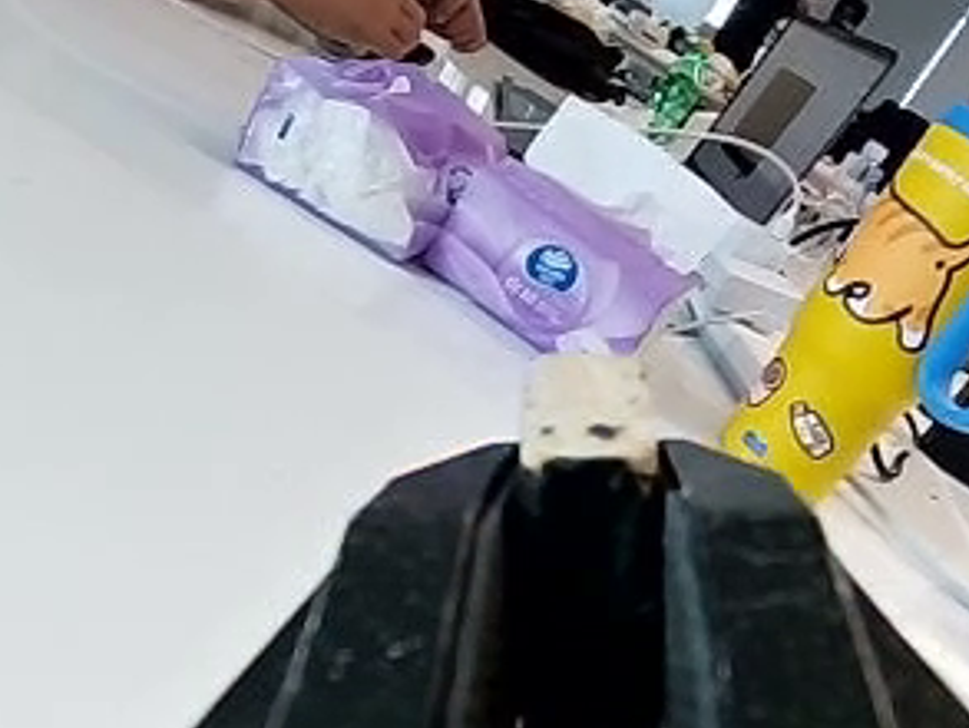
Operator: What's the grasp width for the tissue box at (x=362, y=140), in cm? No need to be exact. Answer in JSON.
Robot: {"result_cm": 10}
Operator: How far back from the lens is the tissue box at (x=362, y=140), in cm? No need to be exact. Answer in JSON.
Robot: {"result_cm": 47}
